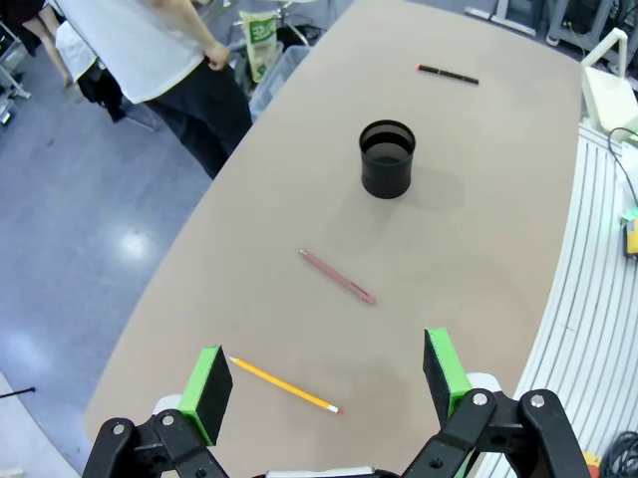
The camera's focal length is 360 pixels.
[request] What distance is the thin pens at <339, 278> from the camera at?
[reply] 540mm
[request] please estimate depth for the spot at <153, 439>
[reply] 87mm
[request] What's the depth of the spot at <481, 19> in this frame?
[reply] 2009mm
[request] Which is further into the scene, the spot at <85, 207> or the spot at <327, 109>?
[reply] the spot at <85, 207>
